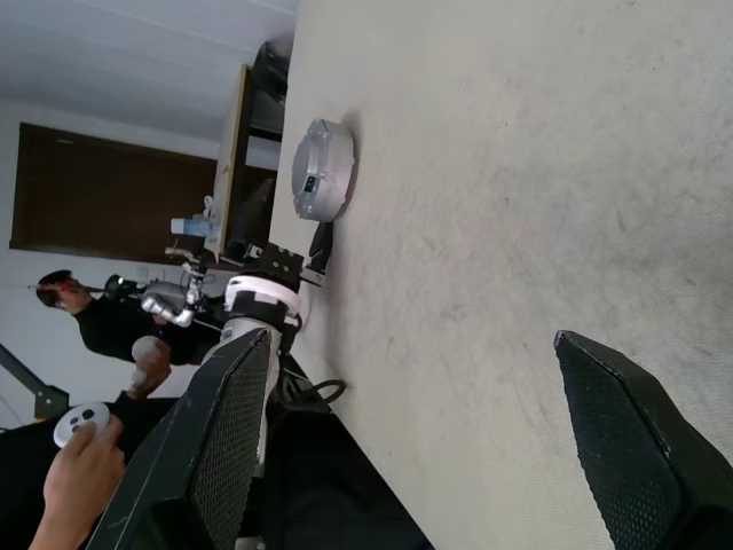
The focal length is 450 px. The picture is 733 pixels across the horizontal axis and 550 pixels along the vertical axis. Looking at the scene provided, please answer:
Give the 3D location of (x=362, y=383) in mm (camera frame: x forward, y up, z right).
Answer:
(359, -87, 2)

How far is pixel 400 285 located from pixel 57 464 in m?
0.440

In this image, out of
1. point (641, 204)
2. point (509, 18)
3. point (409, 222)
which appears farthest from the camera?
point (409, 222)

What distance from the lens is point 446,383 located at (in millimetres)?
250

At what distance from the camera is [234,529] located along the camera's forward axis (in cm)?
7.7

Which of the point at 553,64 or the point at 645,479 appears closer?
the point at 645,479

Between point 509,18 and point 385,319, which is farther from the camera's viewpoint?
point 385,319

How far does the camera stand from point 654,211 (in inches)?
5.73

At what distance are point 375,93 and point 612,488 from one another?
366mm

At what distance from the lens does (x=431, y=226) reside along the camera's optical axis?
0.284 meters

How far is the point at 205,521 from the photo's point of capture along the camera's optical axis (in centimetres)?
6.4

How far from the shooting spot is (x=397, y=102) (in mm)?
348

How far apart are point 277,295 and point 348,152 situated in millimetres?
148

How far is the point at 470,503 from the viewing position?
0.217 metres

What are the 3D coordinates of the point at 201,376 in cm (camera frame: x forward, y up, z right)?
(8.1, -1.8, -2.9)

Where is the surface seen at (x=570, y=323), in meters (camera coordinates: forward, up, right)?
(0.174, -0.019, 0.081)

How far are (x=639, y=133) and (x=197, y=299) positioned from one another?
0.464 metres

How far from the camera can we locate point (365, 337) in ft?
1.184

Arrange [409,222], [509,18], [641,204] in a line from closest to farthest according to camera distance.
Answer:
[641,204] → [509,18] → [409,222]

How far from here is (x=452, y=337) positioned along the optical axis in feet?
0.817

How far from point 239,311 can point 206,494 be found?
35.2 cm

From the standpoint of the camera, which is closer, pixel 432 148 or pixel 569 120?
pixel 569 120

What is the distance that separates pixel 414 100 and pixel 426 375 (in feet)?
0.630
